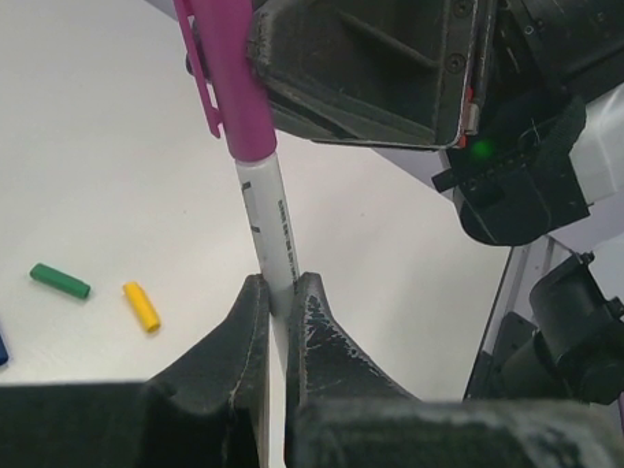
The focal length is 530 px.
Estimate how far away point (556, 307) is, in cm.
40.2
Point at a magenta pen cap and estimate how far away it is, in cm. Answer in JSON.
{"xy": [223, 55], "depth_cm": 10.7}
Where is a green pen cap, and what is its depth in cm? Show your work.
Position in the image: (59, 281)
Endpoints: (31, 268), (87, 293)
Size in the image = √((87 - 31)² + (293 - 268)²) = 61 px
True size ≈ 4.4 cm
Distance = focal length · true size / size in the image = 530 · 4.4 / 61 = 38.2 cm
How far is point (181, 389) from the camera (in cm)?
7.4
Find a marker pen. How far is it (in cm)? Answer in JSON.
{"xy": [266, 212], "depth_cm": 12.5}
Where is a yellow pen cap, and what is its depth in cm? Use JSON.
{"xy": [141, 305], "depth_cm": 39.5}
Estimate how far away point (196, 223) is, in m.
0.491
